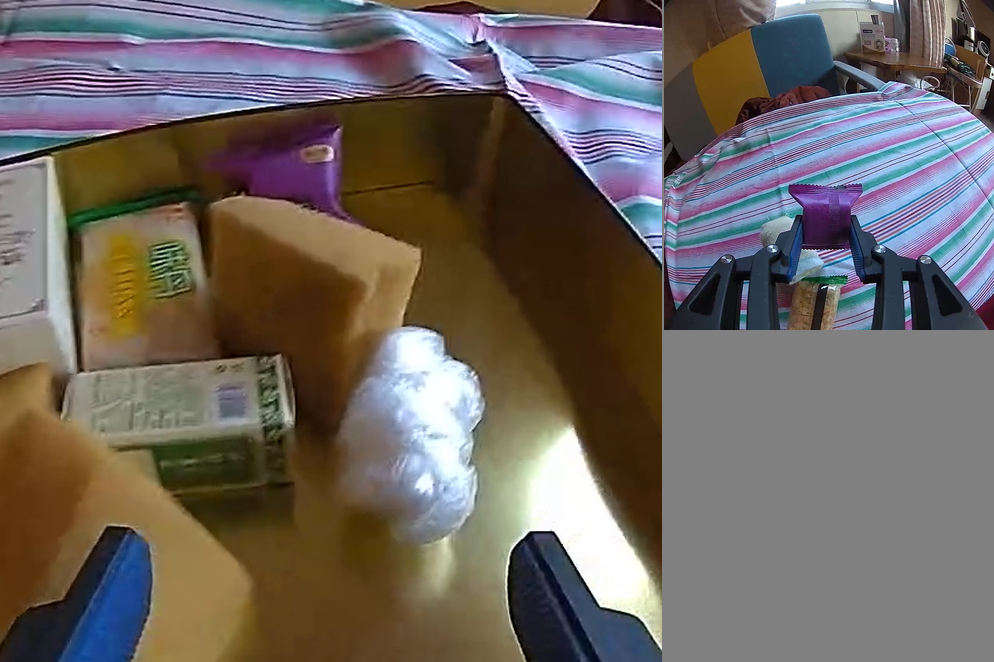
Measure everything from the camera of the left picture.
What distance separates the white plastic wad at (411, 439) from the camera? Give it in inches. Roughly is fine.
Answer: Its depth is about 8 inches.
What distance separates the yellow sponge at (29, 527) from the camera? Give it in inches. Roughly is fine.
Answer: Its depth is about 5 inches.
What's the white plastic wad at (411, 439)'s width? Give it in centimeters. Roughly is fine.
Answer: Best guess: 4 centimeters.
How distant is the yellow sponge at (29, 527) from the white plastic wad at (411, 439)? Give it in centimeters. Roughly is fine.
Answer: Straight line: 11 centimeters.
